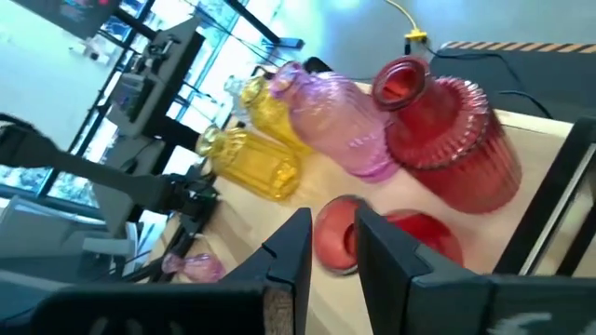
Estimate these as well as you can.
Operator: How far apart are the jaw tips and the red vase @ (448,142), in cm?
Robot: My estimate: 7.7 centimetres.
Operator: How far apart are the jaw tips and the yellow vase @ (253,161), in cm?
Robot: My estimate: 21.0 centimetres.
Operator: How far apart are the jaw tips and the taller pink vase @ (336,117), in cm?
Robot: My estimate: 11.9 centimetres.
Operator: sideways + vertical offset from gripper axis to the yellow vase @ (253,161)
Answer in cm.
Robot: The gripper should go 6.3 centimetres left and 4.6 centimetres down.
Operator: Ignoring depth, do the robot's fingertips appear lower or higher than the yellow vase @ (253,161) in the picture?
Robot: In the picture, the robot's fingertips appear lower than the yellow vase @ (253,161).
